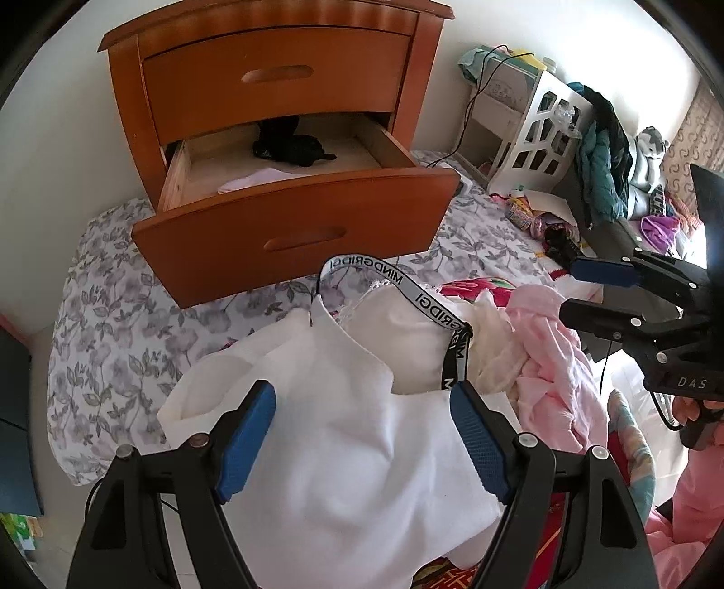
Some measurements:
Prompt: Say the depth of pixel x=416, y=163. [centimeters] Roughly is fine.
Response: From where the picture was taken, pixel x=416, y=163 is about 36 centimeters away.

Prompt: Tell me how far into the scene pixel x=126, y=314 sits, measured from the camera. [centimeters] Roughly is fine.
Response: From the lens, pixel x=126, y=314 is about 41 centimeters away.

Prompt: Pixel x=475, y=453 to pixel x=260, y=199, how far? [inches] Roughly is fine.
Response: The distance from pixel x=475, y=453 to pixel x=260, y=199 is 10 inches.

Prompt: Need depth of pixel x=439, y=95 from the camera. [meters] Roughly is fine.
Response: The distance between the lens and pixel x=439, y=95 is 0.64 meters.

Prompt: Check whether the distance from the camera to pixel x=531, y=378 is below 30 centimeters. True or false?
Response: True.

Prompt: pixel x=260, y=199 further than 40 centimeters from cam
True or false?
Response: False.

